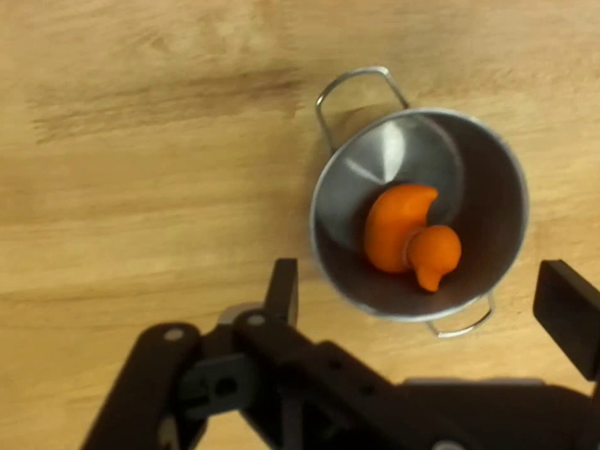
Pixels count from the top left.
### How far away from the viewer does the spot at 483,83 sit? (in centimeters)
That's 24.1cm.

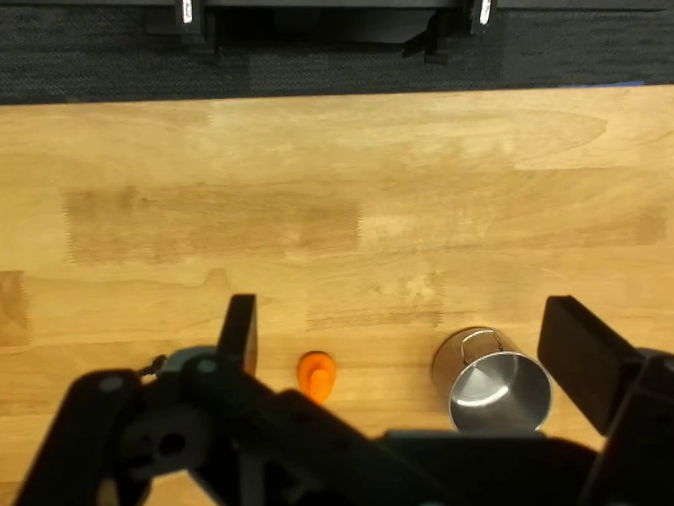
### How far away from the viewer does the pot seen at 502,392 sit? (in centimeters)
That's 55.8cm.

